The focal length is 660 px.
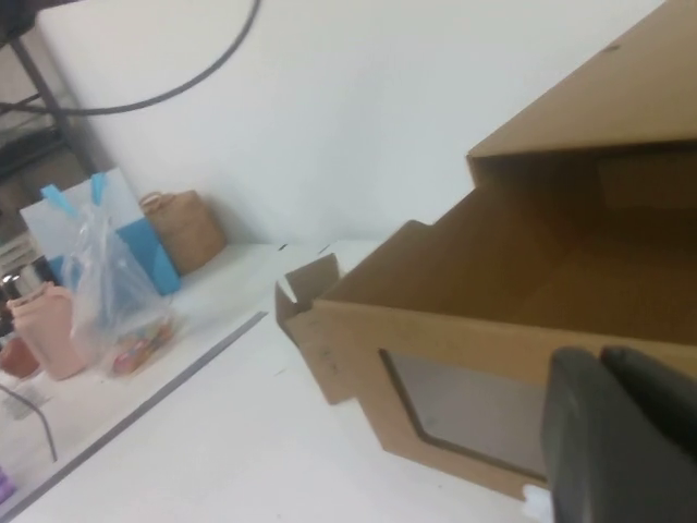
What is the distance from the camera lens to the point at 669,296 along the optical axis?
0.492m

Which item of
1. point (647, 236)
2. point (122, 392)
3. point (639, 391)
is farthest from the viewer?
point (122, 392)

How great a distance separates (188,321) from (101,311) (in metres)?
0.166

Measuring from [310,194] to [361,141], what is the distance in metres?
0.227

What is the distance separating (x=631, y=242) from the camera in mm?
576

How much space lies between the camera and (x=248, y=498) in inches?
28.64

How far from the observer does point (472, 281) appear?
53.5cm

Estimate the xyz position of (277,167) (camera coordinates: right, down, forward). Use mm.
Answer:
(-124, -202, 1303)

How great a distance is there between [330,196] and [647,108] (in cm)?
82.6

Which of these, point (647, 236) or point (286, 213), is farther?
point (286, 213)

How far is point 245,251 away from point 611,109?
1.176m

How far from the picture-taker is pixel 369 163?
1.097 m

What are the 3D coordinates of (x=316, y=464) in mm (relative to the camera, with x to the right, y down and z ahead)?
(-26, 218, 733)

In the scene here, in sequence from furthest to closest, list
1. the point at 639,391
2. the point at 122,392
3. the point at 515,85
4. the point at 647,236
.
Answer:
1. the point at 122,392
2. the point at 515,85
3. the point at 647,236
4. the point at 639,391

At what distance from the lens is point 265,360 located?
101.3 centimetres

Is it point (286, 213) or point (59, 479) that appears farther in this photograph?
point (286, 213)

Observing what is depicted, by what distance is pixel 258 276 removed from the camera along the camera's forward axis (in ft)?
4.508

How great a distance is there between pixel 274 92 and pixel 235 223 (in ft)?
1.471

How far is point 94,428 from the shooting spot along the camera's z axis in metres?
1.040

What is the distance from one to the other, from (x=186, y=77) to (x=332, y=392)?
2.711 feet

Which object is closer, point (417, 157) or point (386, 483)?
point (386, 483)

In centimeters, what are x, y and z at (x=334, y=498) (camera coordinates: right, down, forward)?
(-0.5, 23.3, 67.1)

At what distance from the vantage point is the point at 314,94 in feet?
3.602
